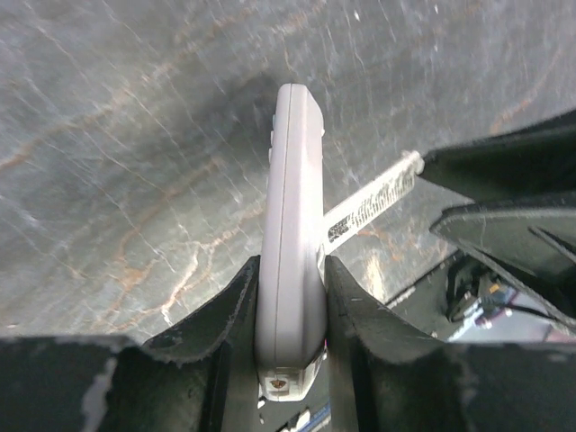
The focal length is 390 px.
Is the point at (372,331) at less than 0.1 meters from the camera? Yes
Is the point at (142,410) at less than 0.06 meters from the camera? Yes
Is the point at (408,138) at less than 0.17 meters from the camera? No
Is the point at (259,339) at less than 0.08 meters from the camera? No
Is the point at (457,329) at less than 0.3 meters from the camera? No
